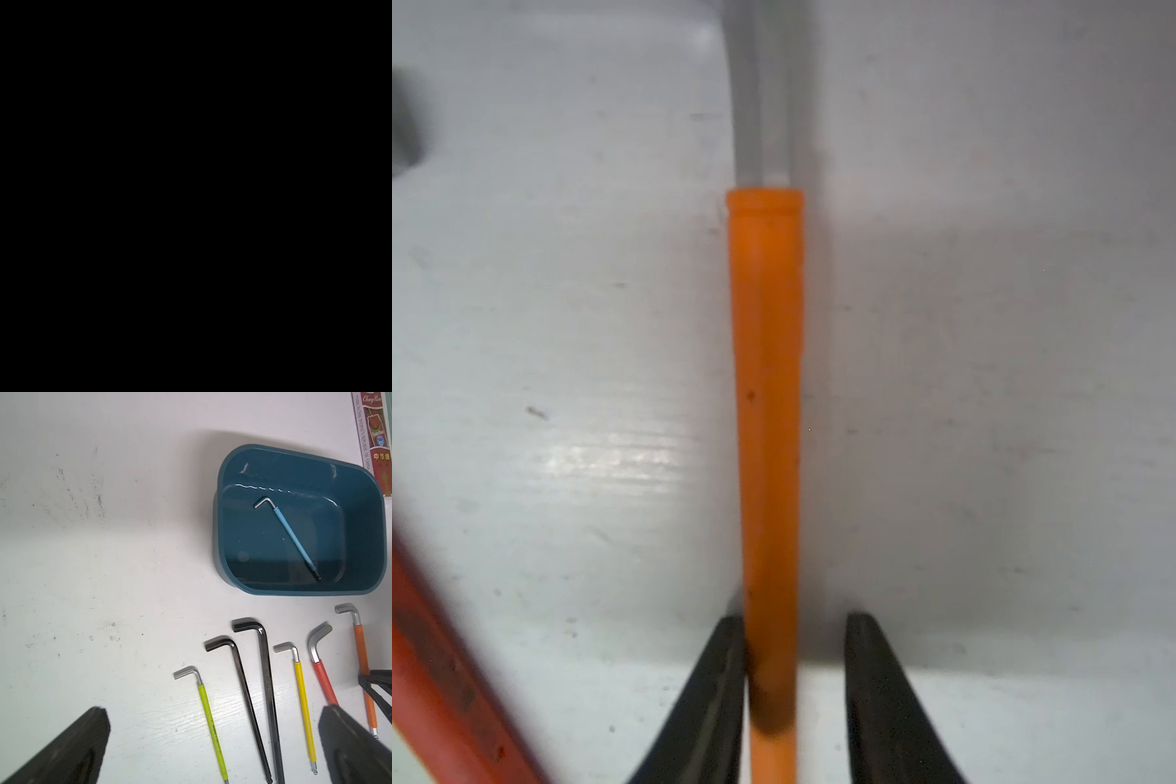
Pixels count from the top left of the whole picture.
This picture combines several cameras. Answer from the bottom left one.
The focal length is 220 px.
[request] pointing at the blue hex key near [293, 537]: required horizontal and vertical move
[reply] 11.6 centimeters right; 0.1 centimeters up.
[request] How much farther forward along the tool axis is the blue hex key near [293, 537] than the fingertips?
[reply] 27.1 centimeters.
